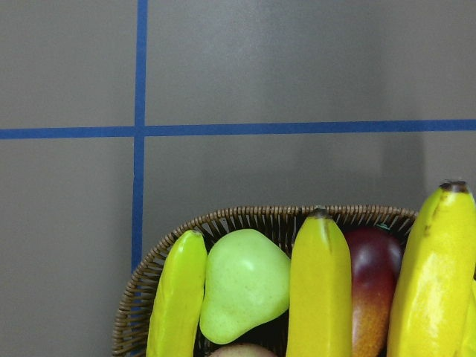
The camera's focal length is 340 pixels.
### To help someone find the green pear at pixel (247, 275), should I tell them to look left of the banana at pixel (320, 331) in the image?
yes

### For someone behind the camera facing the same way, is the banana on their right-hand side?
yes

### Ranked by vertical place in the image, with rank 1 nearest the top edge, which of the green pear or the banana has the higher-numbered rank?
the banana

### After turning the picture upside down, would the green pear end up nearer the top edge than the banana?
no

